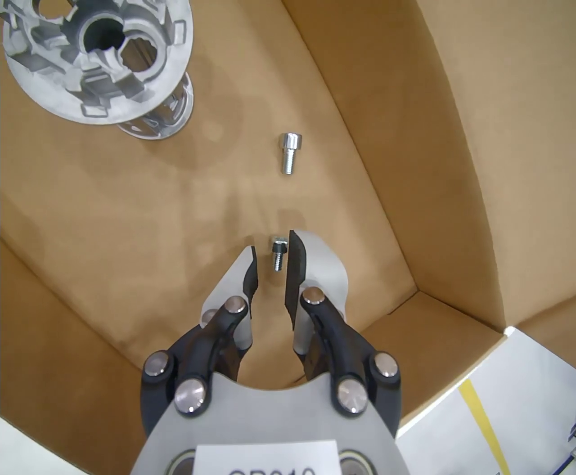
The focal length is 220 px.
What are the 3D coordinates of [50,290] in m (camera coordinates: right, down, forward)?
(-0.135, 0.035, 0.115)

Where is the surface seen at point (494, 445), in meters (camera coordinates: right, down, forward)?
(1.548, 1.592, 1.367)

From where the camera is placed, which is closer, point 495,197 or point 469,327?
point 495,197

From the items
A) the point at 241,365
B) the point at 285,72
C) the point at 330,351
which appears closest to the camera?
the point at 330,351

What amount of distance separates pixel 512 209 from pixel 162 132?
164mm

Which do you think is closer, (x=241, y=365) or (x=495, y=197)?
(x=495, y=197)

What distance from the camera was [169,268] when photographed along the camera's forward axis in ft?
0.42

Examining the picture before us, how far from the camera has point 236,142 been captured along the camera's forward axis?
4.75 inches

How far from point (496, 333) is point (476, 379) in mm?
1548

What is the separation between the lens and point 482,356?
0.11 meters

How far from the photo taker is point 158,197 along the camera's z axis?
0.12 m

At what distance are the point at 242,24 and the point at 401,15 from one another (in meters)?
0.08

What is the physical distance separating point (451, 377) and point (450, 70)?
0.487ft

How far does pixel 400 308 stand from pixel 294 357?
91 mm

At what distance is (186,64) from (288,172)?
7.3cm

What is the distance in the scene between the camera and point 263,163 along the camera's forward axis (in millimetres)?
126

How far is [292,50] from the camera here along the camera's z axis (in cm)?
11.6

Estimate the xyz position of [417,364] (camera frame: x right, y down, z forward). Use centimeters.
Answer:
(8.1, 8.3, 12.9)

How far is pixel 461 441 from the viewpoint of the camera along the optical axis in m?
1.23

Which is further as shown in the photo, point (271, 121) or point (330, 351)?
point (271, 121)

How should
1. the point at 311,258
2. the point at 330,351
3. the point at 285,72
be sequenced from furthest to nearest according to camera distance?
the point at 285,72, the point at 311,258, the point at 330,351

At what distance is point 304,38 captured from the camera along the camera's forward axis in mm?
114

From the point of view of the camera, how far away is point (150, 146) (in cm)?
11.2
